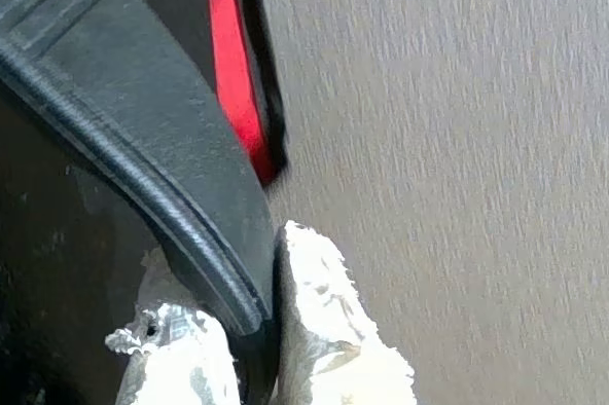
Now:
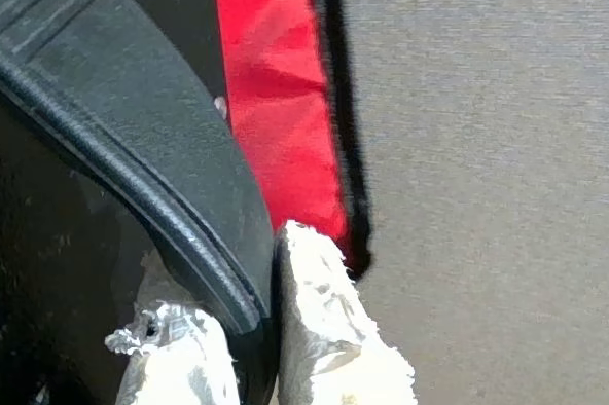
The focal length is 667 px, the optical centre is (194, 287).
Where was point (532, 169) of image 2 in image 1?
[442, 65]
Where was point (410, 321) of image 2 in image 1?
[333, 236]
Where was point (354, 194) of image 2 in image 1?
[272, 101]
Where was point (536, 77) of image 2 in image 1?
out of view
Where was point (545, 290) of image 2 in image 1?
[461, 197]
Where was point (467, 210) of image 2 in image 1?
[381, 113]
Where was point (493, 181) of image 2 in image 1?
[405, 80]
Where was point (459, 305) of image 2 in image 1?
[379, 217]
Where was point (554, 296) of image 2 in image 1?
[470, 203]
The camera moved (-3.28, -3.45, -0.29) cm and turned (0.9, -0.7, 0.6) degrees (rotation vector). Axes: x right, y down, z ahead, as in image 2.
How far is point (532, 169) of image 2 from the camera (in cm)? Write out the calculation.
In image 1: (442, 65)
Lens distortion: small
Corrected for the turn = (442, 65) rotated by (-0.9, 0.7, -0.6) degrees = (448, 73)
Shift in y = 73 - 169 = -96 px
Pixels from centre = 73 - 287 = -214 px
Depth = (focal length * move down - pixels from centre * move ahead) / shift = (667 * (-3.45) - (-214) * (-0.29)) / (-96) = (-2301.15 - 62.06) / (-96) = -2363.21 / (-96) = 24.6 cm
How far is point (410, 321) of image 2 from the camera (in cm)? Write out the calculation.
In image 1: (333, 236)
Lens distortion: small
Corrected for the turn = (333, 236) rotated by (-0.9, 0.7, -0.6) degrees = (341, 245)
Shift in y = 245 - 321 = -76 px
Pixels from centre = 245 - 287 = -42 px
Depth = (focal length * move down - pixels from centre * move ahead) / shift = (667 * (-3.45) - (-42) * (-0.29)) / (-76) = (-2301.15 - 12.18) / (-76) = -2313.33 / (-76) = 30.4 cm
